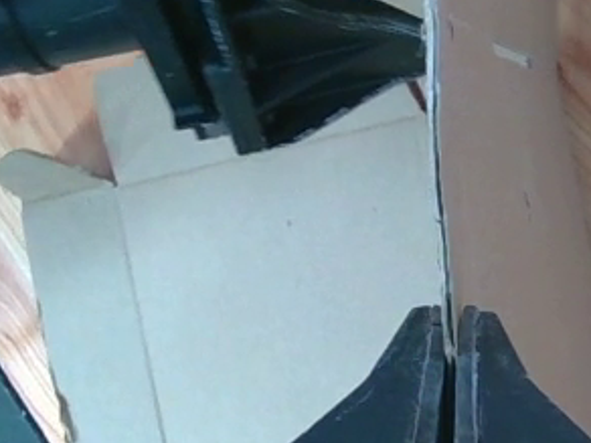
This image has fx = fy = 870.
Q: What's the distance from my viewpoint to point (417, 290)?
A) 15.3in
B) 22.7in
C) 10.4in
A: A)
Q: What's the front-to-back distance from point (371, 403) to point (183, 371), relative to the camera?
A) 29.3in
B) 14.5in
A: B)
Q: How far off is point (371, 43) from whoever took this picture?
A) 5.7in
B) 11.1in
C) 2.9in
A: B)
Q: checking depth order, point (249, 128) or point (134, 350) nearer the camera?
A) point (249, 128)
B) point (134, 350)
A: A)
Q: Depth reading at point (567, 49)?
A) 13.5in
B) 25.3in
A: A)
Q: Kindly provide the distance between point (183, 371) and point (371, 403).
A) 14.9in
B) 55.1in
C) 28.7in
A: A)
